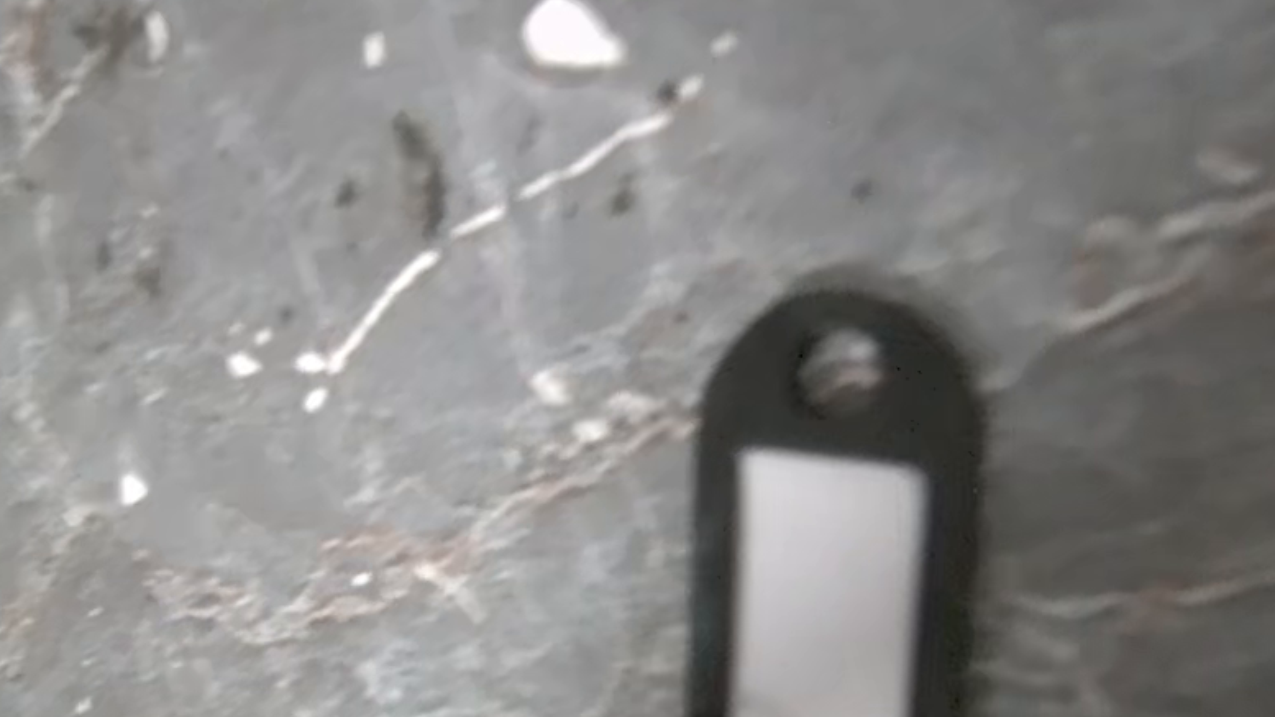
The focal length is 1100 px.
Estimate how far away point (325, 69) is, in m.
0.103
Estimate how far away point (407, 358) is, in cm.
10.5
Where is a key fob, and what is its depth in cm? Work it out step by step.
Location: (842, 404)
Opposite edges: (689, 614), (971, 626)
Span in pixels = √((971 − 689)² + (626 − 614)²) = 282 px
True span ≈ 2.3 cm
Distance = focal length × true span / span in pixels = 1100 × 2.3 / 282 = 9.0 cm
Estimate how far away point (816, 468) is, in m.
0.085
